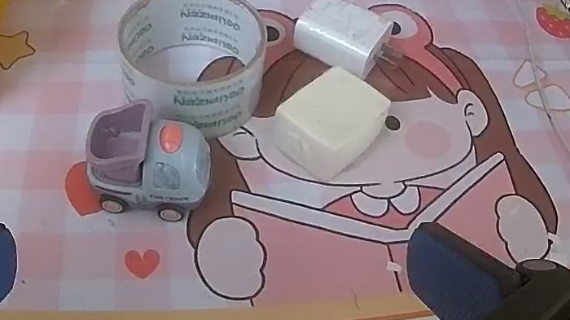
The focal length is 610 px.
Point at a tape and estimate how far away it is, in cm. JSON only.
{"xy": [193, 63], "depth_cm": 37.4}
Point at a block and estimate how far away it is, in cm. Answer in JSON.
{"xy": [330, 131], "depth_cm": 30.4}
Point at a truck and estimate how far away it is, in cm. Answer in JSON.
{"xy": [147, 165], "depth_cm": 27.9}
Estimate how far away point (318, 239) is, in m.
0.292
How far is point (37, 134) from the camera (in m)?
0.333
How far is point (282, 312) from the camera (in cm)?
26.5
